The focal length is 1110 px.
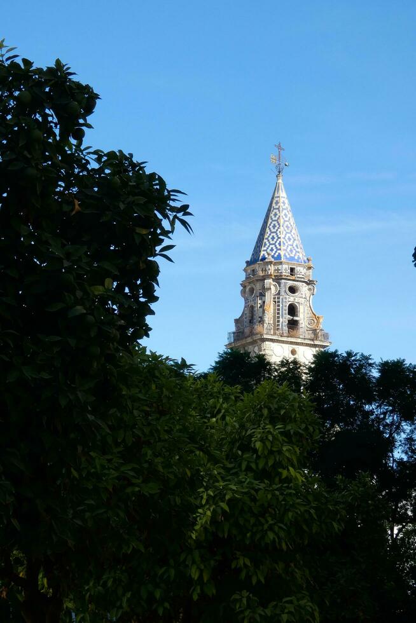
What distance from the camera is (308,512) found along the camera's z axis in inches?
874

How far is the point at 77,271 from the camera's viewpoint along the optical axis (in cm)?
1093

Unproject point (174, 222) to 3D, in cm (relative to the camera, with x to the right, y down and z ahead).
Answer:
(-37, -100, 1232)

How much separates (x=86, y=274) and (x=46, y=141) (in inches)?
59.8

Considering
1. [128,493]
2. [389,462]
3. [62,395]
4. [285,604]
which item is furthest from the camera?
[389,462]

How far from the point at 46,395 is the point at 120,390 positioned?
135 cm

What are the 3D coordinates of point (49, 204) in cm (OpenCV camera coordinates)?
(-165, -112, 1151)

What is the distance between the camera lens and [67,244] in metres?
11.7

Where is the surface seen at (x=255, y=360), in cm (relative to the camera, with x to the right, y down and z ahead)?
(211, 216, 4916)

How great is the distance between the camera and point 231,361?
1912 inches

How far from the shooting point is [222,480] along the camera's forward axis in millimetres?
21969

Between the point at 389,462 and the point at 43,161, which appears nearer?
the point at 43,161

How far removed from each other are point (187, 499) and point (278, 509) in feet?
11.7

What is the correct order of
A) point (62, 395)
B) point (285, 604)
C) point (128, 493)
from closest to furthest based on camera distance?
point (62, 395) < point (128, 493) < point (285, 604)

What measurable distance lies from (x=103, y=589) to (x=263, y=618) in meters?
3.05

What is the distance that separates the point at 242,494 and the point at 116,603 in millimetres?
3137

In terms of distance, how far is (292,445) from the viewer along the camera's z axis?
23.4 metres

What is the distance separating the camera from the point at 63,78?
1184 cm

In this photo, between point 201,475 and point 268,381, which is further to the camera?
point 268,381

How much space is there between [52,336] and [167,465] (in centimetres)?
871

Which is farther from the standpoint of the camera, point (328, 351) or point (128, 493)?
point (328, 351)

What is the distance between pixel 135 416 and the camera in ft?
44.2

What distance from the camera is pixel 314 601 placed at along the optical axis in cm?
2552
